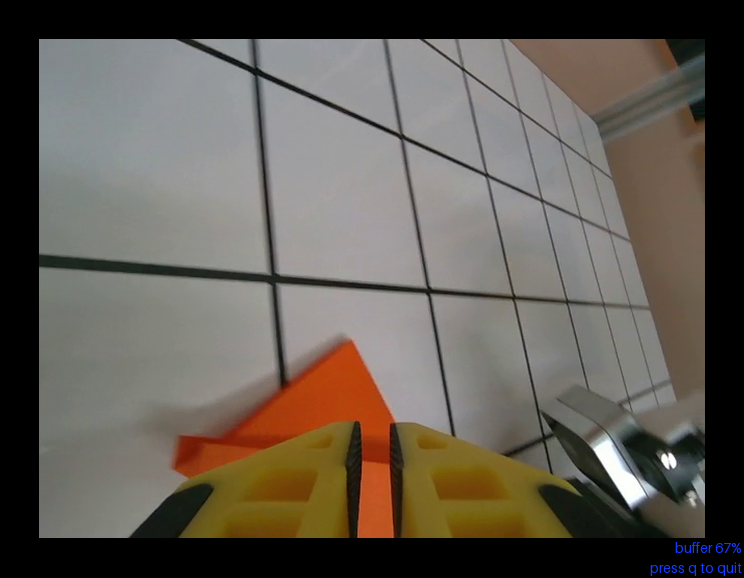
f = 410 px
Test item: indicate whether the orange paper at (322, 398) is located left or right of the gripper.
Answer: Left.
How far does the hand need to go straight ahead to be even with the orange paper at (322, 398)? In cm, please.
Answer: Approximately 6.2 cm.
